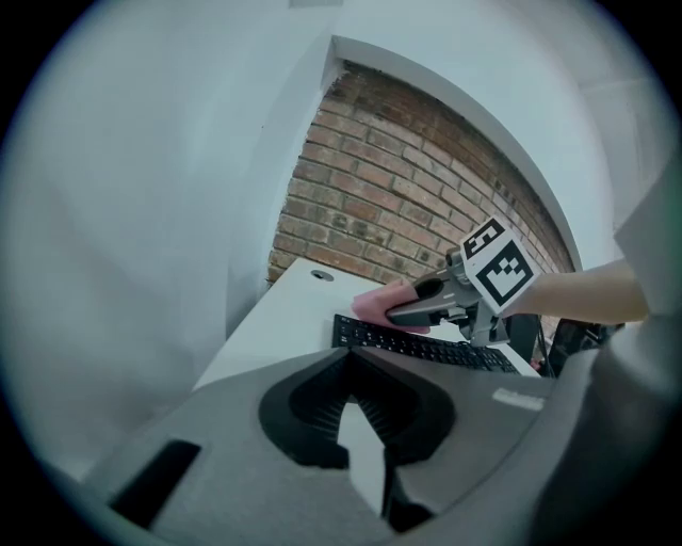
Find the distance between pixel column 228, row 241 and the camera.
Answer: 0.298m
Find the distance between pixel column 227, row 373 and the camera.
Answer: 0.117m
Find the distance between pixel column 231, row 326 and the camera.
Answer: 0.398m
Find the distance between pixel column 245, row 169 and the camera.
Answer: 0.257m
